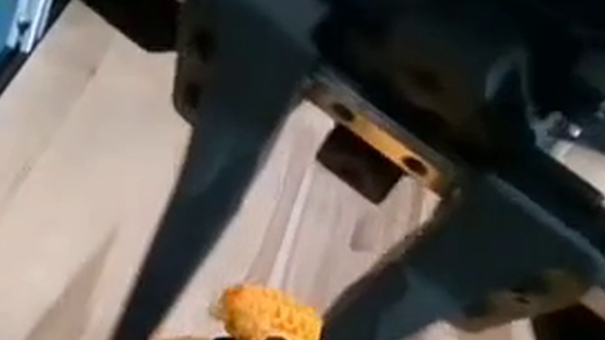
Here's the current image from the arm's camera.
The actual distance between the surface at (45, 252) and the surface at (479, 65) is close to 35.4 cm.
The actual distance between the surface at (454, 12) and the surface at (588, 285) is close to 6.0 cm.
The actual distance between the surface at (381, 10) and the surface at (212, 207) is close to 5.1 cm.
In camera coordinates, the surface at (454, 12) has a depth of 14.5 cm.
